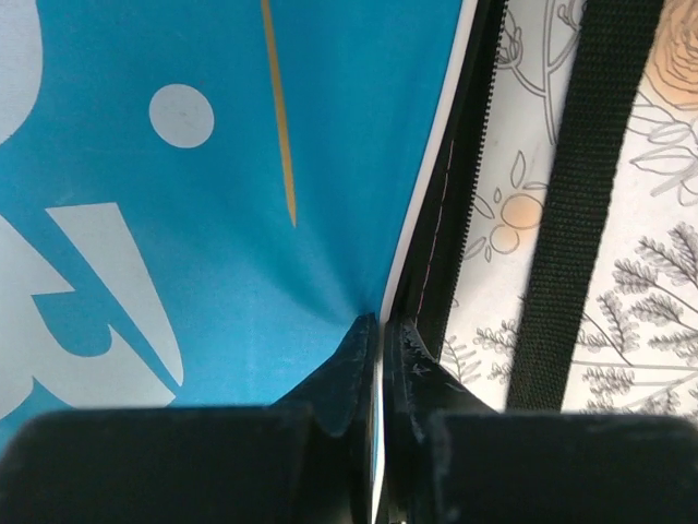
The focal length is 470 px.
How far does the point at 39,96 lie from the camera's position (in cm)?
13.2

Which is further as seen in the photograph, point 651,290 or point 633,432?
point 651,290

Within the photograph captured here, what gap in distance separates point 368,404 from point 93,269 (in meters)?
0.113

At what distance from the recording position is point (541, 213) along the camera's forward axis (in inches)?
5.35

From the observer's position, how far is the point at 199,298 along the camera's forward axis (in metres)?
0.153

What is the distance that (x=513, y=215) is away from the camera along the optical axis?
137 mm

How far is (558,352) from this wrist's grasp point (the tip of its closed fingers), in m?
0.061

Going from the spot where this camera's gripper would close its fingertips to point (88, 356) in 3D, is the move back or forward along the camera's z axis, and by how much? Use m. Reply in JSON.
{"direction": "forward", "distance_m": 0.022}

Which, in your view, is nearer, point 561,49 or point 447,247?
point 561,49

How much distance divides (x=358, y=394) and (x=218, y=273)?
8.0 cm

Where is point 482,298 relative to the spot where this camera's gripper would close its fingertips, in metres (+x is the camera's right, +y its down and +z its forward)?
(0.032, -0.008, 0.002)

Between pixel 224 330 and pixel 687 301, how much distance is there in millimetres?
152

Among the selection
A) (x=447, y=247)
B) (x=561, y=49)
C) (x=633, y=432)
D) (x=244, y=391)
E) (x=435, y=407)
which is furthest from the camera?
(x=244, y=391)

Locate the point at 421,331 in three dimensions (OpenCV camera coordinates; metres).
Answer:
(0.024, 0.023, 0.154)

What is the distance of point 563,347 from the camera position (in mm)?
154

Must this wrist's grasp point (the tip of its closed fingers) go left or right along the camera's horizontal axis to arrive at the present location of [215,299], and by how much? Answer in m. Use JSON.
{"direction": "left", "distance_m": 0.054}

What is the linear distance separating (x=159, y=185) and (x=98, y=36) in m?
0.039

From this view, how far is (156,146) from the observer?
0.437 feet

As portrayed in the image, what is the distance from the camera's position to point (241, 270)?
146mm

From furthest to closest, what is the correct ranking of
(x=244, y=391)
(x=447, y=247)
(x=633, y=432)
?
(x=244, y=391) → (x=447, y=247) → (x=633, y=432)

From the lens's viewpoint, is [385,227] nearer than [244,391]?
Yes

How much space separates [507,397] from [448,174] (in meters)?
0.088

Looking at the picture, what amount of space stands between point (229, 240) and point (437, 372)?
0.078 metres

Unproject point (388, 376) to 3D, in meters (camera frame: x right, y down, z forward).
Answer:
(0.008, 0.023, 0.093)

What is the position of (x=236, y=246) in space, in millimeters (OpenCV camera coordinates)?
(-33, -5, 143)

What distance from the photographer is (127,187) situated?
0.458 feet

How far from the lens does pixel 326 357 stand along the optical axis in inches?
6.11
